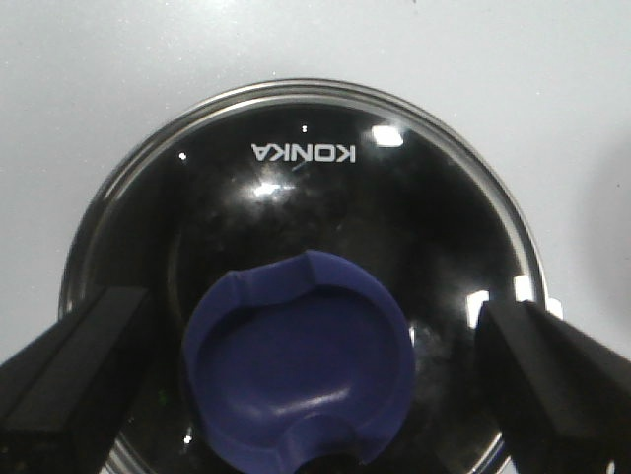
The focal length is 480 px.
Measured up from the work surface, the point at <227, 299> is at 141 millimetres.
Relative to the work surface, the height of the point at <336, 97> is 91 millimetres.
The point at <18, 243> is 0 millimetres above the work surface.
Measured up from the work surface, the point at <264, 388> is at 138 millimetres.
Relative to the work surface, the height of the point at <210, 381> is 140 millimetres.
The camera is 262 millimetres above the work surface.
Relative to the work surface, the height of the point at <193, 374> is 143 millimetres.
